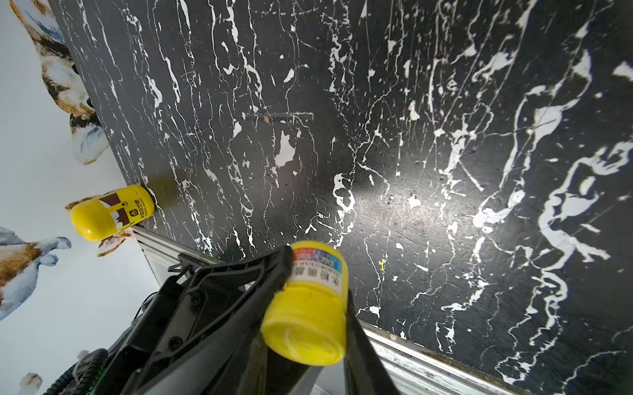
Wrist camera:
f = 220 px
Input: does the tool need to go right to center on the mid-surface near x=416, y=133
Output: Yes.
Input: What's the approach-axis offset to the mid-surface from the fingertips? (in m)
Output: 0.128m.
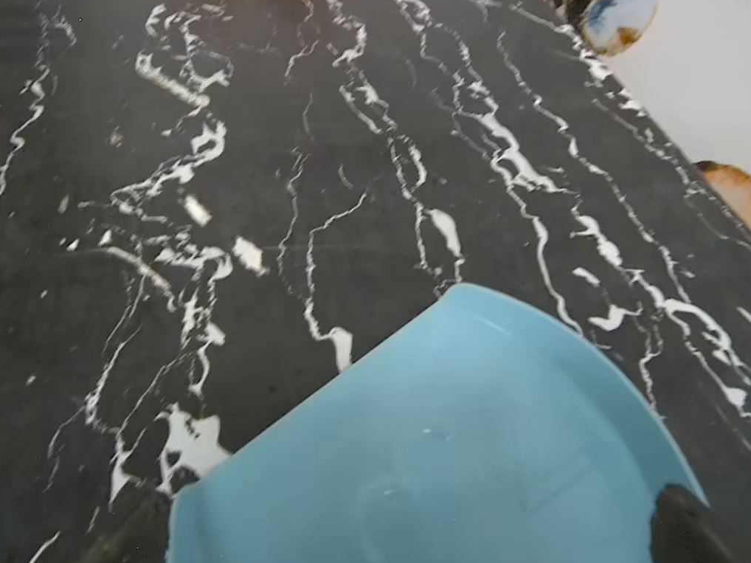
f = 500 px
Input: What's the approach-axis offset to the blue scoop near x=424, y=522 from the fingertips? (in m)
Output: 0.030m.
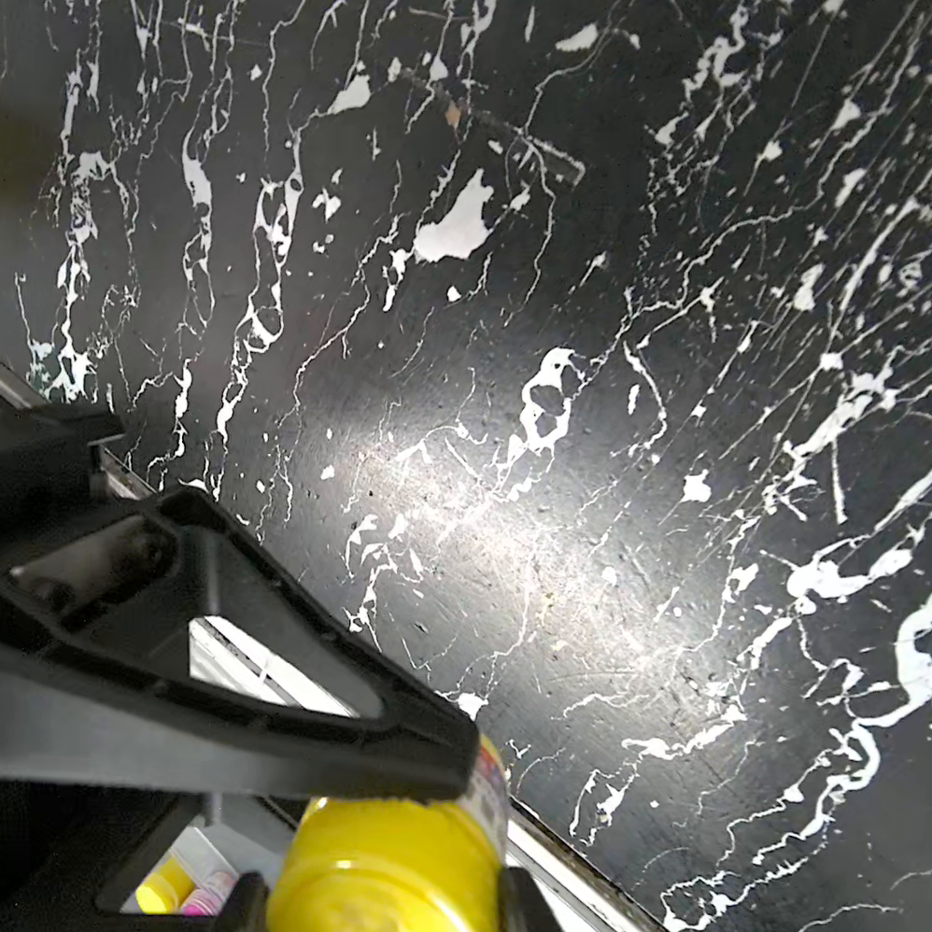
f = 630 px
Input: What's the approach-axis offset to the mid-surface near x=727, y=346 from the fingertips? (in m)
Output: 0.185m.
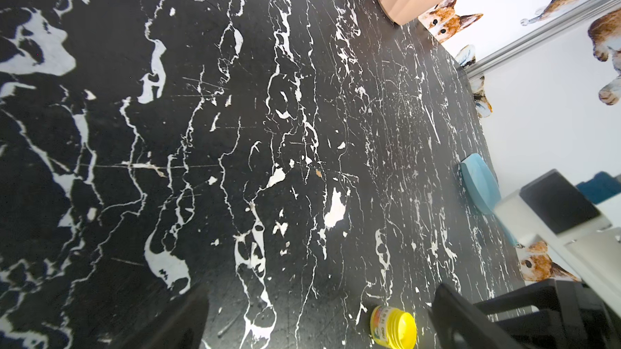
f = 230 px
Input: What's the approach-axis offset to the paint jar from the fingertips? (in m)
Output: 0.067m.
